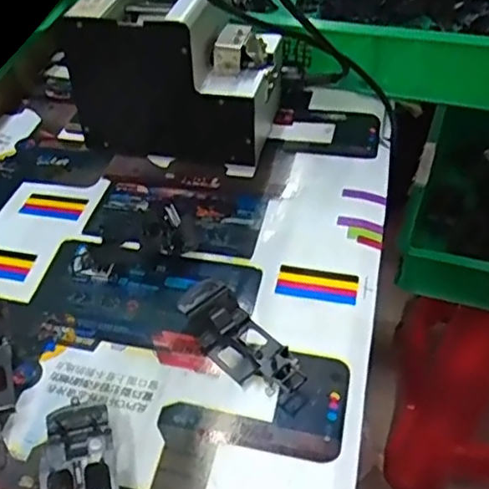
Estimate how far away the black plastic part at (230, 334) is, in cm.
44.9
